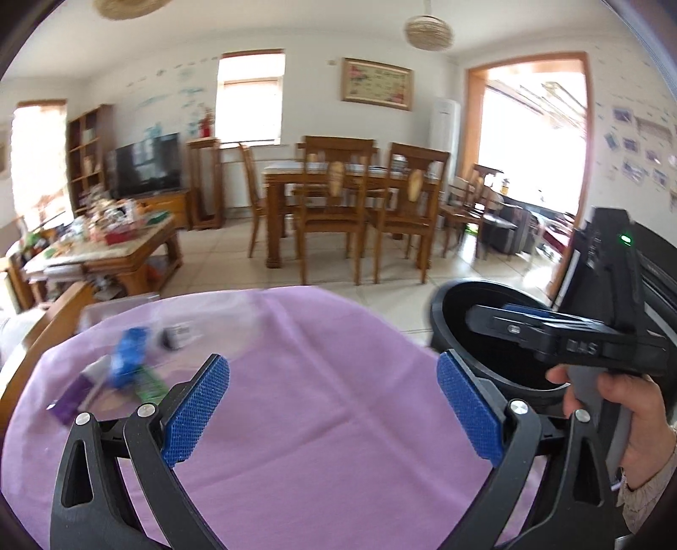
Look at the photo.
<question>Which is the far one, the surface at (373, 130) or the surface at (155, 182)?
[A] the surface at (373, 130)
[B] the surface at (155, 182)</question>
<answer>A</answer>
<question>Of the surface at (234, 424) and the surface at (352, 253), which is a longer way from the camera?
[A] the surface at (234, 424)
[B] the surface at (352, 253)</question>
<answer>B</answer>
<question>How far does the camera sit from the surface at (549, 203)?
[A] 3.18 m
[B] 0.75 m
[C] 6.55 m
[D] 1.55 m</question>
<answer>A</answer>
<question>Can you see whether the surface at (187, 278) or the surface at (130, 180) is farther from the camera?
[A] the surface at (130, 180)
[B] the surface at (187, 278)</question>
<answer>A</answer>
<question>Distance, the surface at (130, 180) to the surface at (155, 182)?
[A] 0.46 m
[B] 0.32 m</question>
<answer>A</answer>
